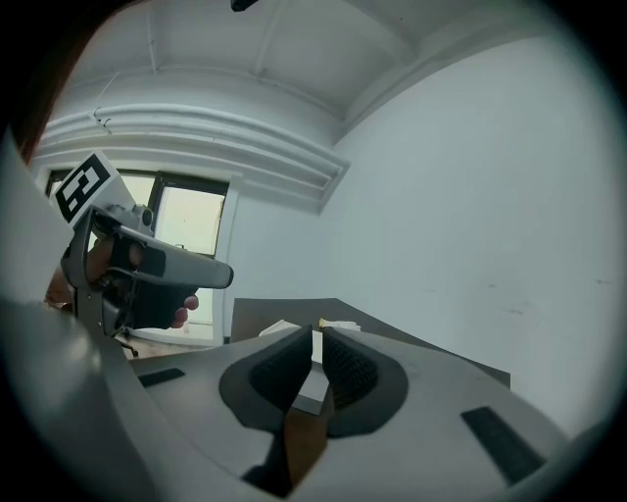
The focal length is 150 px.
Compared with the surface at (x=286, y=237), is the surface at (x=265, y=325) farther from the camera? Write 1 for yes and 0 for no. 0
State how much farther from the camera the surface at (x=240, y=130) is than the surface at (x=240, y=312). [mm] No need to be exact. approx. 296 mm
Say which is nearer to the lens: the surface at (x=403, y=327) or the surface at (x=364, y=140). the surface at (x=403, y=327)
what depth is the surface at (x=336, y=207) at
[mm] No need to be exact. approx. 1493 mm
